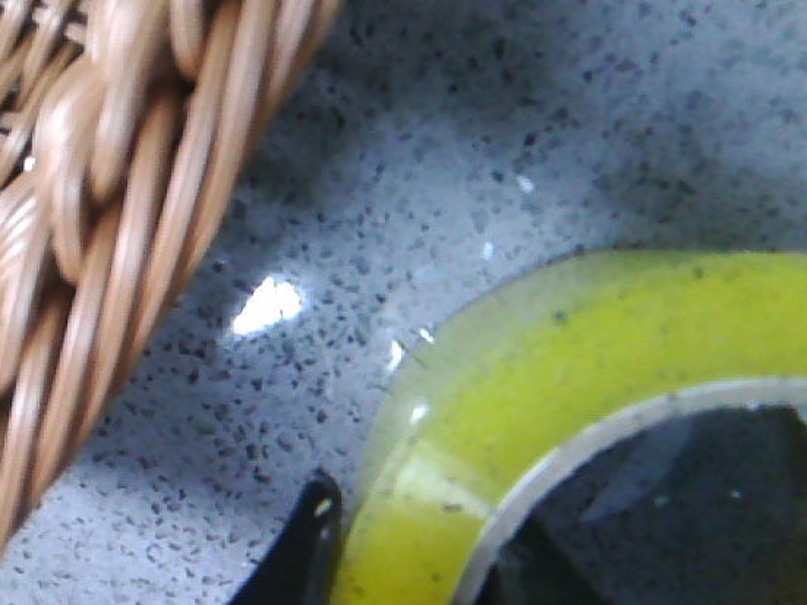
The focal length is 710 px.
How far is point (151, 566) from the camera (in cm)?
14.8
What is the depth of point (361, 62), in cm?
12.8
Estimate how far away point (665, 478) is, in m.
0.14
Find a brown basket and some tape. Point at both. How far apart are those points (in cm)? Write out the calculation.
Brown basket: pixel (87, 131), depth ≈ 6.9 cm
Tape: pixel (598, 347), depth ≈ 8.1 cm
Difference across the image ≈ 5.6 cm
Depth difference = 8.1 - 6.9 = 1.2 cm
Distance = √(difference across the image² + depth difference²) = √(5.6² + 1.2²) = 5.7 cm
